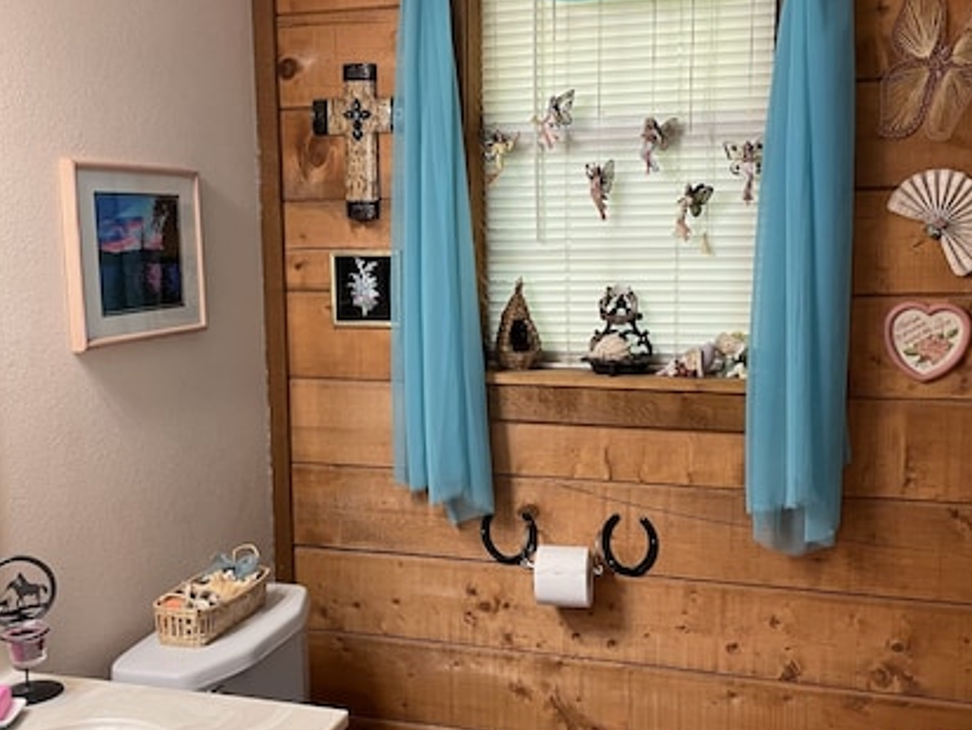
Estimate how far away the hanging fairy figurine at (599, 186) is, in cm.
242.8
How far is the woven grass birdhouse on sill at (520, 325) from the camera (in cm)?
250.0
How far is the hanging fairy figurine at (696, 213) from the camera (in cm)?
238.2
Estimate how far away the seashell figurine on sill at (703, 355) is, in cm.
237.3
